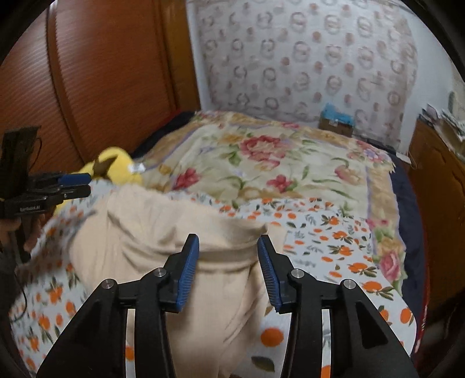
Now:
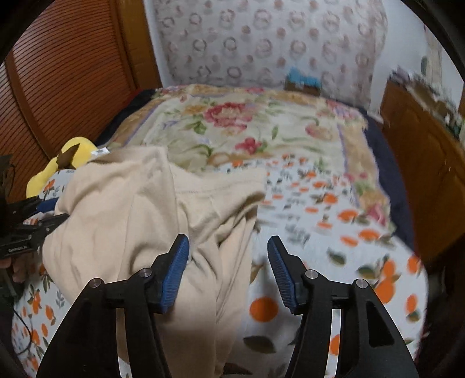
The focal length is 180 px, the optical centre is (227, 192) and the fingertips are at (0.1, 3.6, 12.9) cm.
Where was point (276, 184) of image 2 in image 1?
[300, 228]
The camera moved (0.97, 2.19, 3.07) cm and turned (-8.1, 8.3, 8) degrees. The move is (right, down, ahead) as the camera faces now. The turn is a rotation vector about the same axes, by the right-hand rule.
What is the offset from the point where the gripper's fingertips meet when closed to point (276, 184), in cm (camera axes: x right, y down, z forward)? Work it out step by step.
In image 1: (300, 228)
Lens distortion: small
Without the rotation = (300, 228) rotated by (8.1, -8.3, -8) degrees = (273, 193)
Disparity in y = 193 − 184 = 9 px, too small to triangulate
Estimated depth ≈ 37.3 cm
Right of the camera ≈ 10.3 cm
Down from the camera ≈ -1.8 cm
From the fingertips = (right, down, depth) − fingertips = (10.3, -1.8, 37.3) − (0.1, 3.6, 12.9) = (10.2, -5.4, 24.4) cm
Would the fingertips close on that exact spot? no
